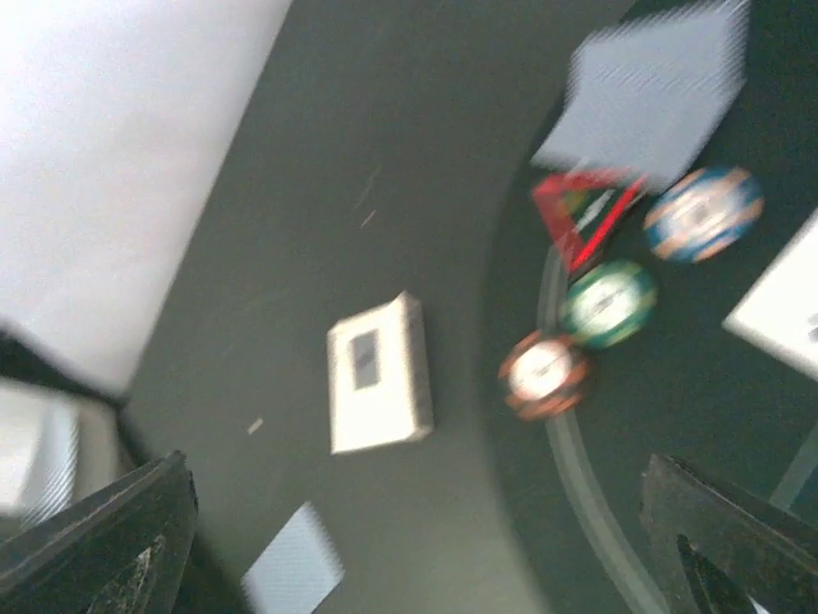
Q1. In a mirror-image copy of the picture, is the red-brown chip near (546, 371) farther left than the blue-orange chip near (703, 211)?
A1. no

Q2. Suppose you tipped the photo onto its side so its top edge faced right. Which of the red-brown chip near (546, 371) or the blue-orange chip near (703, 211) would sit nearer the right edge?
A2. the blue-orange chip

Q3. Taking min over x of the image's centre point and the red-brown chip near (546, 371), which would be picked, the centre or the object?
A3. the centre

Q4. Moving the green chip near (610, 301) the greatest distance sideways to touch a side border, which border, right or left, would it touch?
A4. left

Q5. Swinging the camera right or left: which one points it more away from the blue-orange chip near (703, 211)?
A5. left

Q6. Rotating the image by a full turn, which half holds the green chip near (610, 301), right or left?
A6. right

